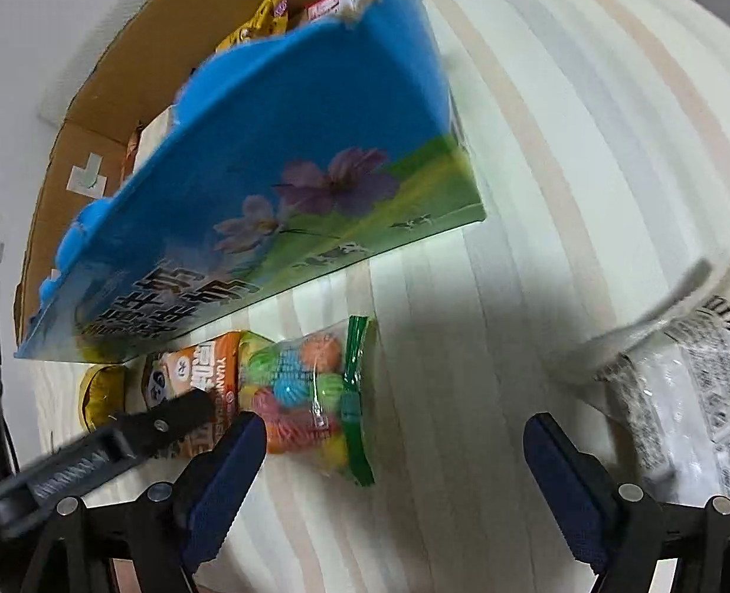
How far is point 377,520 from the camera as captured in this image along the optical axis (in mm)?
143

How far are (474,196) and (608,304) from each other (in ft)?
0.218

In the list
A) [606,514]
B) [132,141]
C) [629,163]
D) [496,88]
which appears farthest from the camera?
[132,141]

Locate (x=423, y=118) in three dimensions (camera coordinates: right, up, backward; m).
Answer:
(0.014, 0.046, -0.086)

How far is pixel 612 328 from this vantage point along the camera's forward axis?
114mm

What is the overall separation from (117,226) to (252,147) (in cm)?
5.6

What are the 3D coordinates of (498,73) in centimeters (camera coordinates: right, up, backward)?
(6.4, 11.4, -15.0)

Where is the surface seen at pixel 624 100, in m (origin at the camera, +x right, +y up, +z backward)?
(0.117, 0.094, -0.118)

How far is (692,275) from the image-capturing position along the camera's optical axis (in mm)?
98

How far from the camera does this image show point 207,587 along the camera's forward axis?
196 millimetres

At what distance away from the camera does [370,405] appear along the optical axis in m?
0.153

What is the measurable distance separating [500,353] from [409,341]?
38 millimetres

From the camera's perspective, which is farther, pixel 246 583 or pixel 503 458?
pixel 246 583

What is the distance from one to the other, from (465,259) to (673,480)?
0.128 m

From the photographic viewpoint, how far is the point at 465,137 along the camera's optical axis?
15.2 centimetres

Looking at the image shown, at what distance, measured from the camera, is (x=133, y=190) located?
0.280 feet

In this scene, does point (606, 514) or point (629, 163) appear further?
point (629, 163)

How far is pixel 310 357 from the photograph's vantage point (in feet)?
0.502

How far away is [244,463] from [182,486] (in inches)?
0.96

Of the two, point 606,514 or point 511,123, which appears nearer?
point 606,514

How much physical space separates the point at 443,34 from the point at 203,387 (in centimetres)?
24.2

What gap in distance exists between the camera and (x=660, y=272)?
0.348 feet

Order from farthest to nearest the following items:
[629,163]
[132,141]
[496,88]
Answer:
[132,141]
[496,88]
[629,163]
